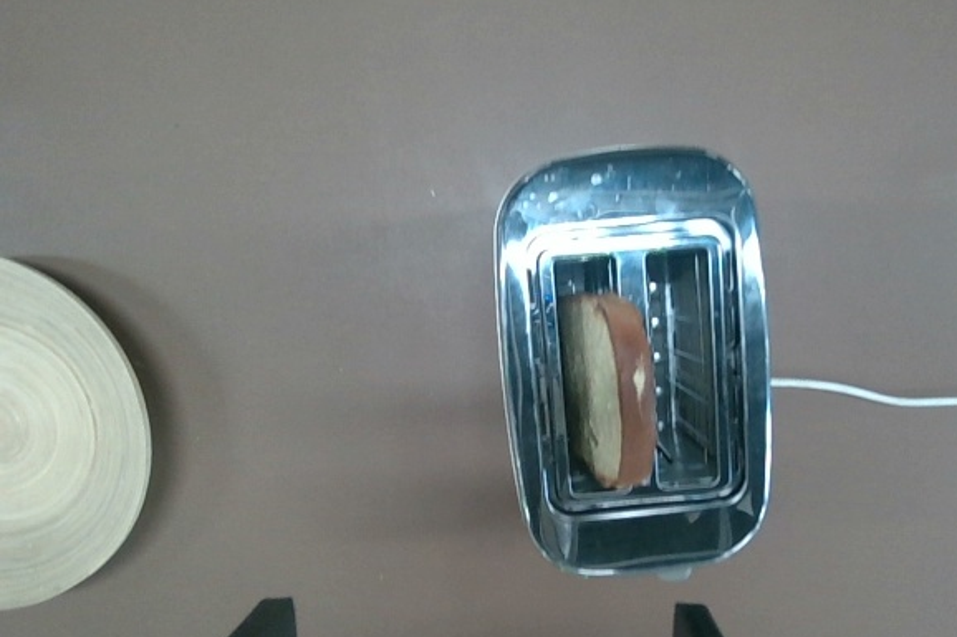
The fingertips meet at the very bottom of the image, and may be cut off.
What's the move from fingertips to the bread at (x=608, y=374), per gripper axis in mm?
right: 51 mm, up: 45 mm and forward: 177 mm
